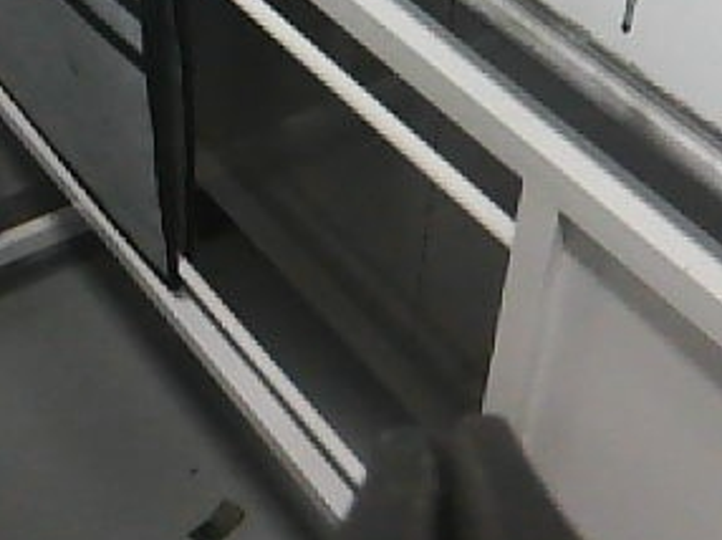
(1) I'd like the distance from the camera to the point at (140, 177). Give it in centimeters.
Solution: The point at (140, 177) sits about 82.0 cm away.
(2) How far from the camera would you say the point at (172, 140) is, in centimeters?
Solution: The point at (172, 140) sits about 77.1 cm away.
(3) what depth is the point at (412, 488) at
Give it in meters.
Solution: About 0.099 m.
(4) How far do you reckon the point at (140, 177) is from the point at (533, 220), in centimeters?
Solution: ~41.4 cm
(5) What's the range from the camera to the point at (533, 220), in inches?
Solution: It's about 18.3 in away.
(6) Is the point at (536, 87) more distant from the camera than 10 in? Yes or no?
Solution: Yes
